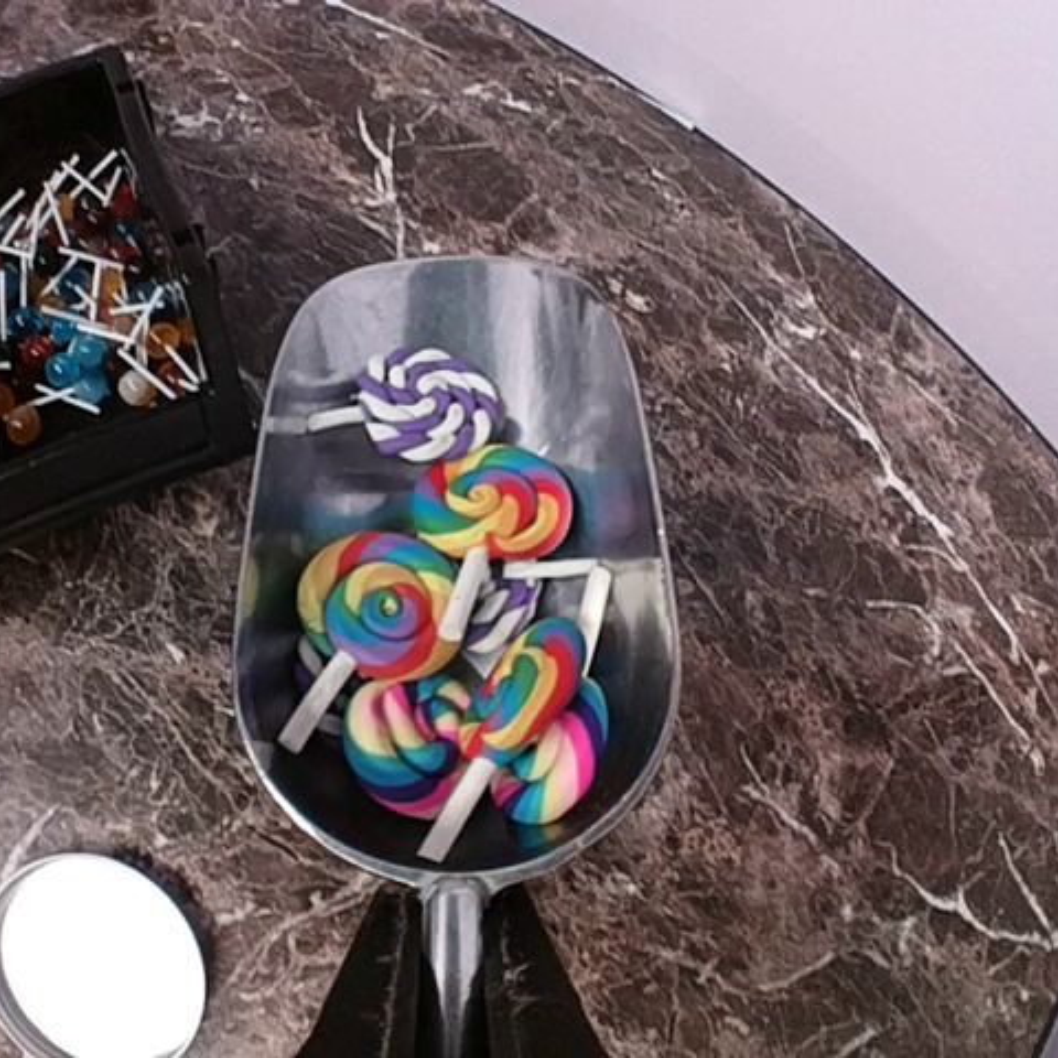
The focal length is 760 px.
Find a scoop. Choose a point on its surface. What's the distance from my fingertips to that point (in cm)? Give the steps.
Where the fingertips would meet: pixel (449, 912), depth ~ 9.4 cm
Scoop: pixel (523, 320), depth ~ 12.3 cm
Ahead = object depth - fingertip depth = 12.3 - 9.4 = 2.9 cm
Right of the fingertips ~ 1.2 cm
Down from the fingertips ~ -8.7 cm
Distance = sqrt(ahead**2 + right**2 + down**2) = sqrt(2.9**2 + 1.2**2 + (-8.7)**2) = 9.2 cm
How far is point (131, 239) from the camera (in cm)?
28.8
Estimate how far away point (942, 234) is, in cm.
39.6
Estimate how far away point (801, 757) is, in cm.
30.2
